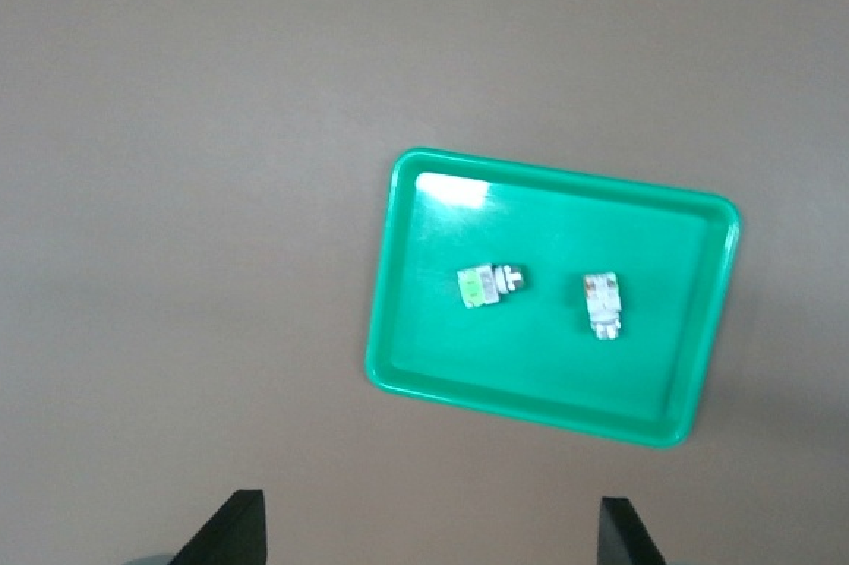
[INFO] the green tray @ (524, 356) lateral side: Right
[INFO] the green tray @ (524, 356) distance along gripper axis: 43.3 centimetres
